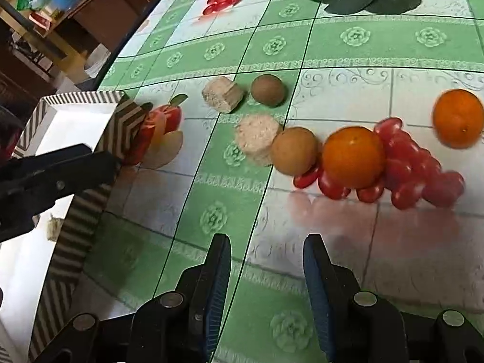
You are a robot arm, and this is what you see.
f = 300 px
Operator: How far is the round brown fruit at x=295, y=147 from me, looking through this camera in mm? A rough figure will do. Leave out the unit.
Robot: 156
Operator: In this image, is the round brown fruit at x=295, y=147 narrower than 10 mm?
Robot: no
